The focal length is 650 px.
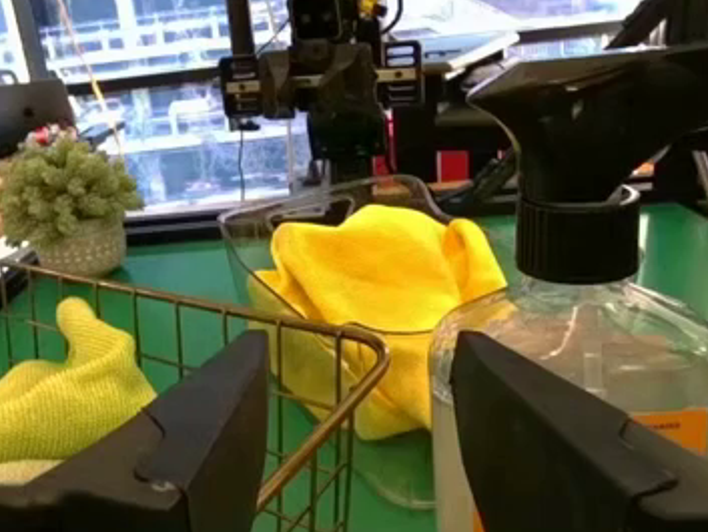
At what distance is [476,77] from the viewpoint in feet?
3.76

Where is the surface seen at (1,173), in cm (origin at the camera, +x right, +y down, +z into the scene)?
(-37.2, -9.7, 64.4)

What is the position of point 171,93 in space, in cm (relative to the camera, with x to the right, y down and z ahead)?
(-97.5, -91.8, 335.2)

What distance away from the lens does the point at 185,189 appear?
3378 millimetres

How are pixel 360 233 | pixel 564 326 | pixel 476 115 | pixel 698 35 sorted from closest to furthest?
pixel 564 326
pixel 360 233
pixel 698 35
pixel 476 115

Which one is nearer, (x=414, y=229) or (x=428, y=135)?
(x=414, y=229)

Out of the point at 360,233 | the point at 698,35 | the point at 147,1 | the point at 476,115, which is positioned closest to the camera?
the point at 360,233

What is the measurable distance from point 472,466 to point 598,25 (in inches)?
154.14

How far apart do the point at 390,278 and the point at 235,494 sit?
33.4cm

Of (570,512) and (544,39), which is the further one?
(544,39)

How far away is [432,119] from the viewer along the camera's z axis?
3.551 ft

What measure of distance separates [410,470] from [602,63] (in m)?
0.26

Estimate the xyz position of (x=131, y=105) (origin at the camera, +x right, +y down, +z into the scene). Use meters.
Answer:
(-1.191, -0.857, 3.341)

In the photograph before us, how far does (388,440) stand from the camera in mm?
390

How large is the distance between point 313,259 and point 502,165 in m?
0.41

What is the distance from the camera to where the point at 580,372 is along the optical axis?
18.8 centimetres

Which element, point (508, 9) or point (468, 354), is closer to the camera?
point (468, 354)

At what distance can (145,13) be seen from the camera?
3257 mm

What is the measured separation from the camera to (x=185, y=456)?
64 millimetres

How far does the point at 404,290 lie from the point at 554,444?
334 mm

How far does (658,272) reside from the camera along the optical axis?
1.933ft

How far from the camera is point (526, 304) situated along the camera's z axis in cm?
20.0

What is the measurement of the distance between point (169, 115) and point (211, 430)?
3.55 m
